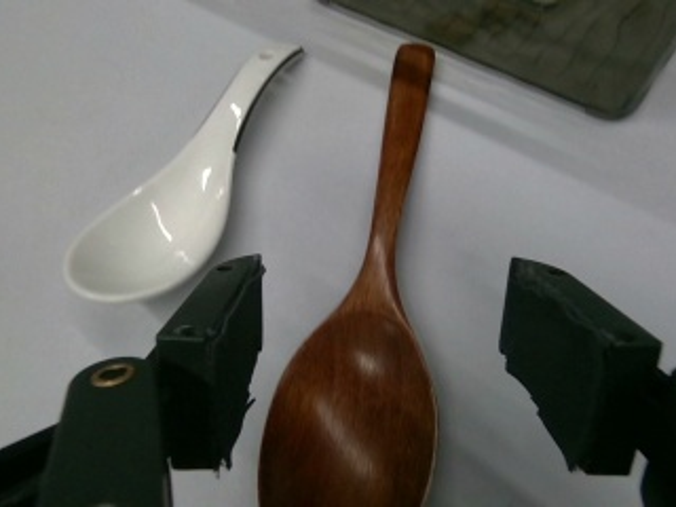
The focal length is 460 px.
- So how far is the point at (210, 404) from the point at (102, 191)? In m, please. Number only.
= 0.135
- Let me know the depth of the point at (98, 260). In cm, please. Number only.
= 13.6
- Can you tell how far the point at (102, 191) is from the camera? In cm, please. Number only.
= 17.2
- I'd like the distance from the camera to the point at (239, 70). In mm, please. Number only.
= 197
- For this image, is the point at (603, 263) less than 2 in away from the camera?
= no
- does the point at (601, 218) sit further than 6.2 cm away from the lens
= yes
